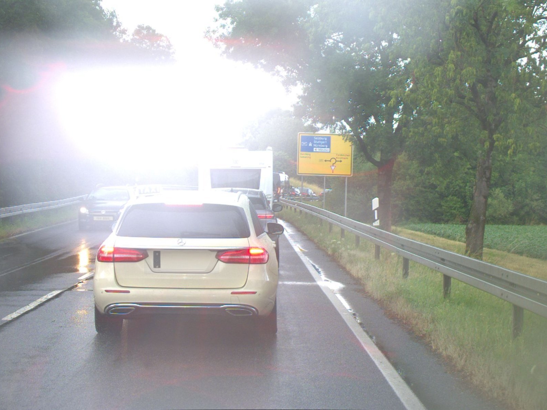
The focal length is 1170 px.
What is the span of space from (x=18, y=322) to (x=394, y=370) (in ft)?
16.9

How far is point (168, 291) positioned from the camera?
35.5 ft

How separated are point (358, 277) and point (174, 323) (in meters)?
9.90

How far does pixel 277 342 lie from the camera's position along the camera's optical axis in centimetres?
1162

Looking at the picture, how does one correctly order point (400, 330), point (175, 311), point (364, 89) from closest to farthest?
point (175, 311) → point (400, 330) → point (364, 89)

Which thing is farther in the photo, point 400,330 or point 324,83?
point 324,83

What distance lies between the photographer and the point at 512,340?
11.0m

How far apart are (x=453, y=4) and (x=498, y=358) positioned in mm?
16466

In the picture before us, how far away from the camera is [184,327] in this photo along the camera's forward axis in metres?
10.9

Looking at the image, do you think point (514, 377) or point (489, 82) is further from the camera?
point (489, 82)

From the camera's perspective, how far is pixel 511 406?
8.32 metres

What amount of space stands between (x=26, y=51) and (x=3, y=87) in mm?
1517

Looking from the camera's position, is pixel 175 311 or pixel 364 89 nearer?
pixel 175 311

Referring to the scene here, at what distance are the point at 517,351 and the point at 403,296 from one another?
15.8 feet

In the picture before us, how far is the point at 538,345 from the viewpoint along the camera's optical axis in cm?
1083

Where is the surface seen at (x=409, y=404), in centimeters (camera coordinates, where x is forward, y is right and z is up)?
(851, 99, -144)

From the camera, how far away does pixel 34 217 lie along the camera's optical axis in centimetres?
4164

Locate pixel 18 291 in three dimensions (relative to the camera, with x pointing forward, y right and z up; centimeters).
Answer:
(1627, -355, -119)

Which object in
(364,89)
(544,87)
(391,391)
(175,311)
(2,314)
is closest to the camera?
(391,391)

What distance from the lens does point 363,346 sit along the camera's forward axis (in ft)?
37.6

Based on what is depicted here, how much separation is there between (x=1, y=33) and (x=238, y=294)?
27982 mm

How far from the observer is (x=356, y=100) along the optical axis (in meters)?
43.2

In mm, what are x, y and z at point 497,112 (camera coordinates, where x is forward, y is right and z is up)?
(28768, 5483, 2261)
